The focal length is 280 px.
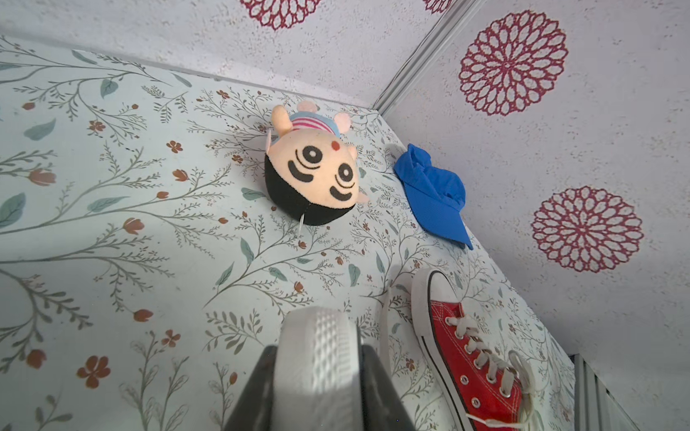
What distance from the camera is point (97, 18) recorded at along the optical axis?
304mm

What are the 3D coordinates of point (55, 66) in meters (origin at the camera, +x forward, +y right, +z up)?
(0.256, -0.295, 0.143)

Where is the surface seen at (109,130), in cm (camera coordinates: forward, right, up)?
(25.5, -23.2, 7.9)

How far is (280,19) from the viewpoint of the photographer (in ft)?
1.473

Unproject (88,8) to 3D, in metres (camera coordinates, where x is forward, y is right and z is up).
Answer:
(0.293, -0.300, 0.227)

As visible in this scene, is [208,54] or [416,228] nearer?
[208,54]

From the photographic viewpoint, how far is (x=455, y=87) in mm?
748

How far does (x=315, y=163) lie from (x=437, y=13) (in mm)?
608

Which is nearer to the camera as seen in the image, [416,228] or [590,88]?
[416,228]

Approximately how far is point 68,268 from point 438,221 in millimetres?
532

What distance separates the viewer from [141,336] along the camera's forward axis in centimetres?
19.0

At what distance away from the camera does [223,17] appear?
1.288 ft

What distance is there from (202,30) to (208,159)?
0.216 m

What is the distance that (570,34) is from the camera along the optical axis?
594 millimetres

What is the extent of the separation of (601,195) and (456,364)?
52.5cm

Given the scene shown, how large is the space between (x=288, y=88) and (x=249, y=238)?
0.381m

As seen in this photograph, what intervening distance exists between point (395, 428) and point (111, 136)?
32.5cm

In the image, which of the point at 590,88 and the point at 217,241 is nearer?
the point at 217,241

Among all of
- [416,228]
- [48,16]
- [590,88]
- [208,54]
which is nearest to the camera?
[48,16]

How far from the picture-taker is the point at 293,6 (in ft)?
1.463

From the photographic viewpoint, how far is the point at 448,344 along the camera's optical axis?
344 millimetres

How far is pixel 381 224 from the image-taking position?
45.9 cm

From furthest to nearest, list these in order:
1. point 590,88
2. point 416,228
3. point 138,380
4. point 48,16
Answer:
point 590,88 → point 416,228 → point 48,16 → point 138,380
